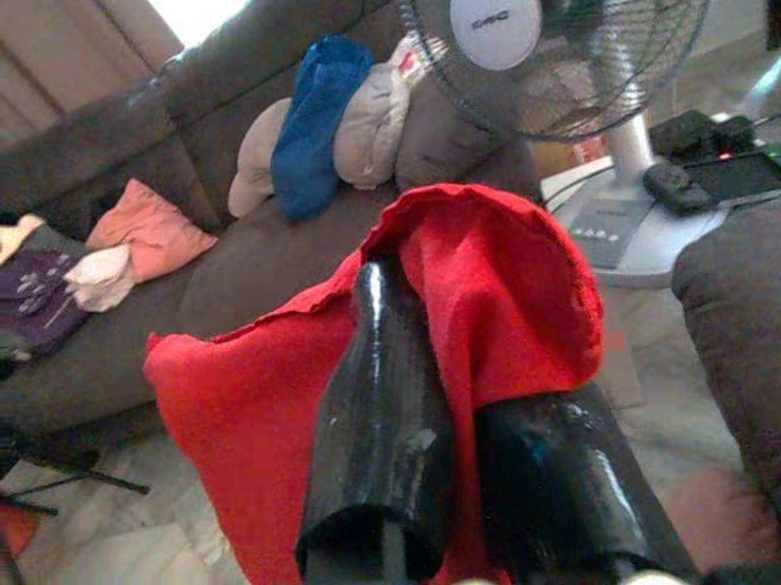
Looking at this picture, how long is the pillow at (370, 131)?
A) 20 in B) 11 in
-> B)
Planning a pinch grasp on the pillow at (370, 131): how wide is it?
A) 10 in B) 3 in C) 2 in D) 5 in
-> D)
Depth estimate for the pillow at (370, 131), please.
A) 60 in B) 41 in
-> B)
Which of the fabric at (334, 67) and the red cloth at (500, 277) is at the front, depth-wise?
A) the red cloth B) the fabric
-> A)
